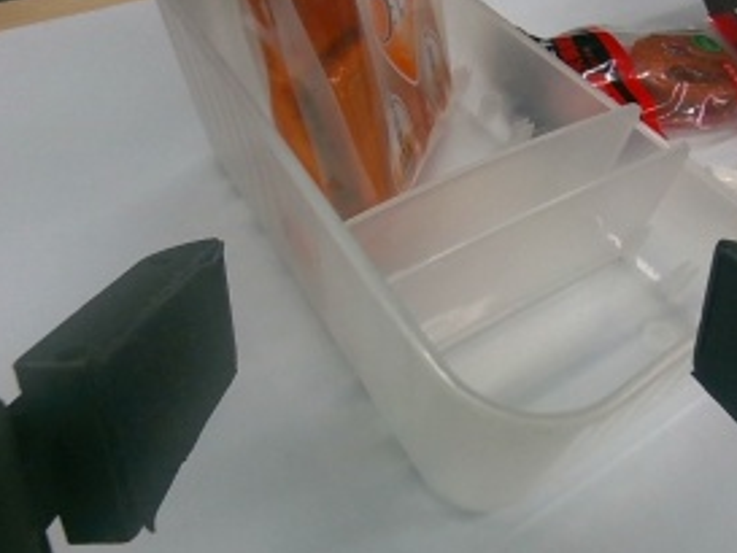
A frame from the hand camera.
So how much further back is the spot at pixel (125, 130) than the spot at pixel (176, 225), then in inches? Leave out the unit. Answer: 1.6
i need the depth for the spot at pixel (244, 308)
Give it in inches. Leave out the unit. Answer: 9.2
Judging by depth only, is the spot at pixel (600, 244) nearer to the viewer than the spot at pixel (222, 165)? Answer: Yes.
Where along the depth axis is the spot at pixel (514, 508), counting from the camera in inches? Leave out the unit. Answer: 7.1
what is distance of the spot at pixel (673, 98) to the camera
Give it in inches. Leave out the unit. Answer: 11.1
How far is the spot at pixel (673, 98) to the spot at pixel (600, 244) in inches? Leave out the unit. Answer: 4.8
